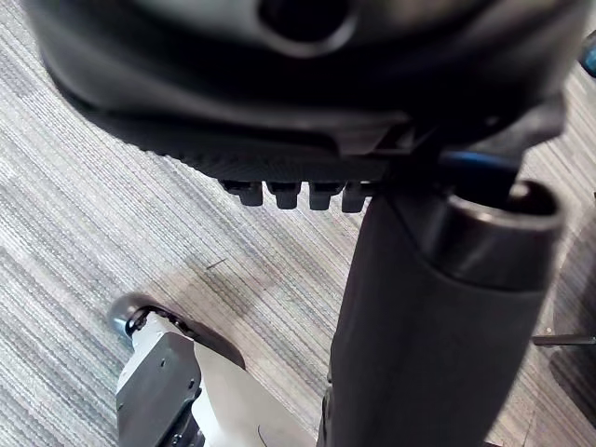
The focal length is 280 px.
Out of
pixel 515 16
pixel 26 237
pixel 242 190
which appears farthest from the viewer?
pixel 26 237

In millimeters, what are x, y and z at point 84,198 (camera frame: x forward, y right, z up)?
(416, -334, 57)

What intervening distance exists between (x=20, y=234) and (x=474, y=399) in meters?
0.55

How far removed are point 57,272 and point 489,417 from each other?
510 mm

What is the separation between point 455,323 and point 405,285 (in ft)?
0.04

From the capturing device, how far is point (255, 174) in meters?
0.07

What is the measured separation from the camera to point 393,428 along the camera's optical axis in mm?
68

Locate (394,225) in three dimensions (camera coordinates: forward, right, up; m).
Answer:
(0.062, 0.019, 0.003)

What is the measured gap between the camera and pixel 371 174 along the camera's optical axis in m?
0.06

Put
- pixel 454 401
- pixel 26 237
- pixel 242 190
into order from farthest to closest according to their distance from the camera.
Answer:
pixel 26 237
pixel 242 190
pixel 454 401

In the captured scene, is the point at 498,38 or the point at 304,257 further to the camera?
the point at 304,257

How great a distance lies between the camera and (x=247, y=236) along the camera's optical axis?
0.47 metres

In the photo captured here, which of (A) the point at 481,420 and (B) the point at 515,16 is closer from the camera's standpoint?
(B) the point at 515,16

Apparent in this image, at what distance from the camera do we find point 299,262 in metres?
0.48

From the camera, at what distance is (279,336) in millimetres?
441

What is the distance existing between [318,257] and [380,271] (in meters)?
0.43

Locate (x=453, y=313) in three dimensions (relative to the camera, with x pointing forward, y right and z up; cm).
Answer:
(5.6, 2.9, -1.5)

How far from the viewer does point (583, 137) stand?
911 millimetres

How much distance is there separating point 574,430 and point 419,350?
0.86 metres

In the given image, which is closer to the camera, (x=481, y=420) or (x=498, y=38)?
(x=498, y=38)

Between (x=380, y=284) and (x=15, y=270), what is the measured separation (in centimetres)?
51.8

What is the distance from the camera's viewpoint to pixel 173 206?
0.45m

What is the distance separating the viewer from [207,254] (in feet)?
1.45
